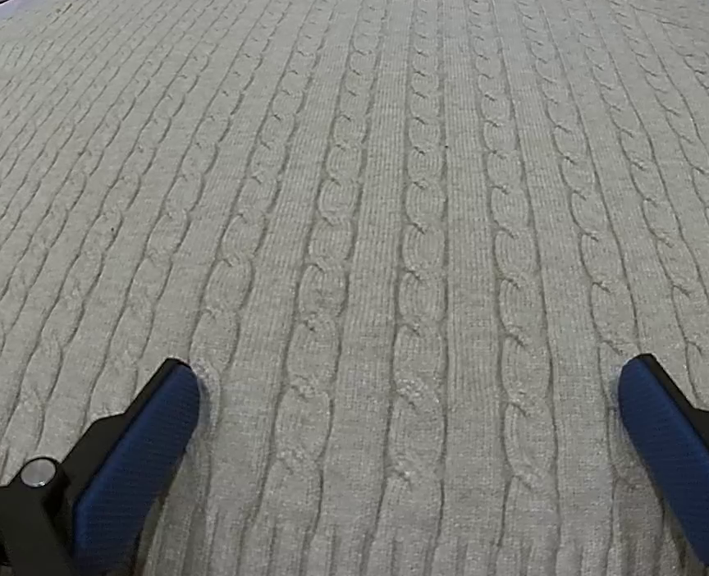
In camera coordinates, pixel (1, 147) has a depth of 17.5 centimeters.
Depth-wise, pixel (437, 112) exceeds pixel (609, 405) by 6.3 centimeters.
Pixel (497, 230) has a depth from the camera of 13.3 centimeters.
